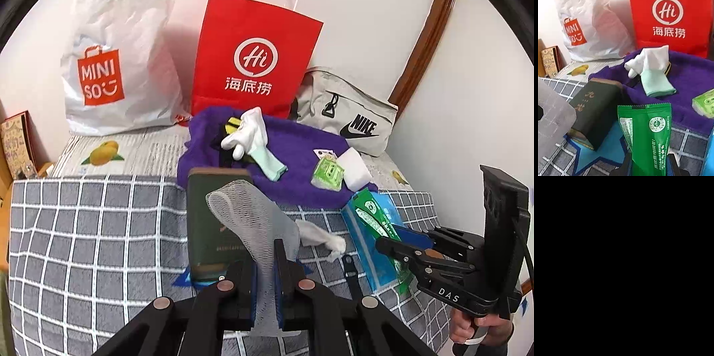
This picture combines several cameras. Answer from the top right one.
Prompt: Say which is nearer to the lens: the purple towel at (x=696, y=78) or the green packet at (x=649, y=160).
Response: The green packet.

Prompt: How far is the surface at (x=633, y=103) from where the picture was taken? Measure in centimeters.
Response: 29.0 centimeters.

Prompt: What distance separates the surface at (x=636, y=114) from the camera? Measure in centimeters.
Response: 14.1 centimeters.

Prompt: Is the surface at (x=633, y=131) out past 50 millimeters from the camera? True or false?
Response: True.

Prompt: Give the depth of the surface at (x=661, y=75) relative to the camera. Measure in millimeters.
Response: 317 millimeters.

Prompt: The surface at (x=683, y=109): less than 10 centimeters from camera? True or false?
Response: False.

